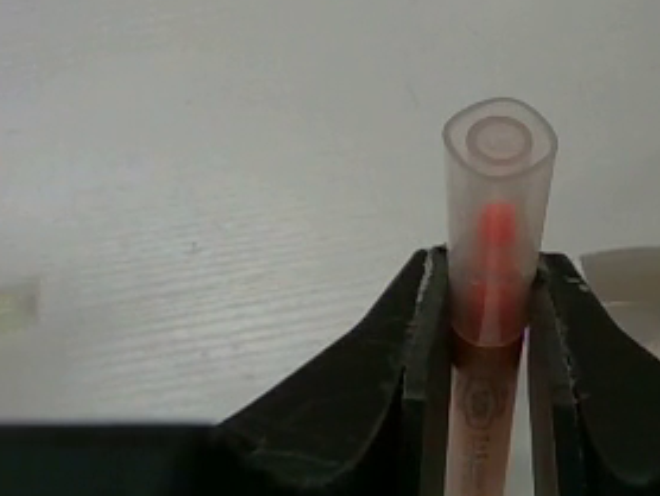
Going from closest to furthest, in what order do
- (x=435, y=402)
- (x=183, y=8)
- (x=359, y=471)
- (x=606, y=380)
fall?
(x=359, y=471), (x=606, y=380), (x=435, y=402), (x=183, y=8)

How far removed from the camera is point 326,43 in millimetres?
356

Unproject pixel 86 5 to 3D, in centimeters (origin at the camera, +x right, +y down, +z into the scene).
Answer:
(-9.5, -9.6, 38.0)

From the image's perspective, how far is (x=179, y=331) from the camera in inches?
13.47

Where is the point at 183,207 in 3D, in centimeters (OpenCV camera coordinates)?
(-5.1, -1.5, 35.2)

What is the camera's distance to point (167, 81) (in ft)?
1.200

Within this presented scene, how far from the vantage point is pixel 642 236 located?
1.035 ft

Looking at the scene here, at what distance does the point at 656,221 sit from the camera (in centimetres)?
31.5

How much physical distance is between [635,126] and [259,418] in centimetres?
27.1

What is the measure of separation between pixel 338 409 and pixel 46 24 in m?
0.331

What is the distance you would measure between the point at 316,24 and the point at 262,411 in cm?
28.8

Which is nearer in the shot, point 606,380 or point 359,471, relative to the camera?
point 359,471

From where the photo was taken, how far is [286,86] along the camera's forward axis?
1.166 ft

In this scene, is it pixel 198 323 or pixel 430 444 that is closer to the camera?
pixel 430 444

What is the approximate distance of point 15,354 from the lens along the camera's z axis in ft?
1.155

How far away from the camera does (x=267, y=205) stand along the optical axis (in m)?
0.346

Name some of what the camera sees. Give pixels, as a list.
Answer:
- orange pen (497, 200)

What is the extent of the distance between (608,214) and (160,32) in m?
0.186
